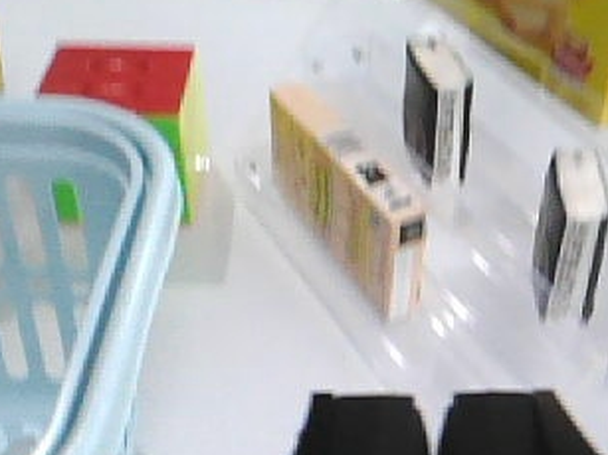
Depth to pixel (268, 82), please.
787 millimetres
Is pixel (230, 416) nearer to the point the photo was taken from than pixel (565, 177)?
no
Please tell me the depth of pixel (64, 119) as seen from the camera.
425 millimetres
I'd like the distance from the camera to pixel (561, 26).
480 millimetres
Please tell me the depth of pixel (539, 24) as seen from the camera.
496 millimetres
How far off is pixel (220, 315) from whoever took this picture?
591 millimetres
